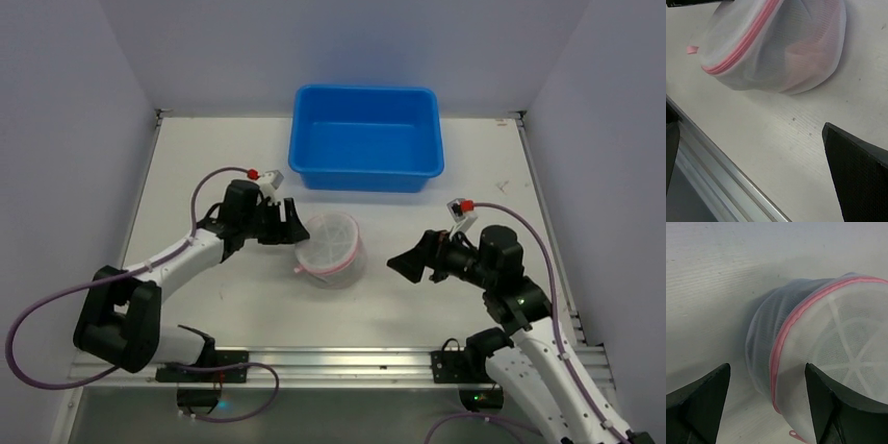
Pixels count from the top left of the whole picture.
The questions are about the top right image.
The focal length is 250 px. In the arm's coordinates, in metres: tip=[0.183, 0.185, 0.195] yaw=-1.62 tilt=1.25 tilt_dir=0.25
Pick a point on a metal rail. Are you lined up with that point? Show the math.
Metal rail: at (728, 185)
Spot straight below the gripper: (856, 135)
Offset right in the picture ≈ -0.209 m
Offset up in the picture ≈ -0.070 m
Picture right, in the arm's axes = (cos(yaw), sin(yaw)) = (cos(-1.62), sin(-1.62)) = (-0.049, -0.999)
Picture up, in the arm's axes = (-sin(yaw), cos(yaw)) = (0.999, -0.049)
Move = offset right × picture right + offset up × picture up = -0.209 × (-0.049, -0.999) + (-0.070) × (0.999, -0.049) = (-0.060, 0.212) m
New position = tip + move = (0.183, 0.185) + (-0.060, 0.212) = (0.123, 0.397) m
Length of the move = √((-0.060)² + 0.212²) = 0.220 m
Lined up (within 0.02 m)? 0.220 ≥ 0.02, so no
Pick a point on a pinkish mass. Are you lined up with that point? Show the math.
Pinkish mass: at (800, 50)
Spot straight below the gripper: (856, 135)
Offset right in the picture ≈ -0.024 m
Offset up in the picture ≈ 0.087 m
Picture right, in the arm's axes = (cos(yaw), sin(yaw)) = (cos(-1.62), sin(-1.62)) = (-0.049, -0.999)
Picture up, in the arm's axes = (-sin(yaw), cos(yaw)) = (0.999, -0.049)
Move = offset right × picture right + offset up × picture up = -0.024 × (-0.049, -0.999) + 0.087 × (0.999, -0.049) = (0.088, 0.020) m
New position = tip + move = (0.183, 0.185) + (0.088, 0.020) = (0.271, 0.205) m
Length of the move = √(0.088² + 0.020²) = 0.090 m
Lined up (within 0.02 m)? 0.090 ≥ 0.02, so no
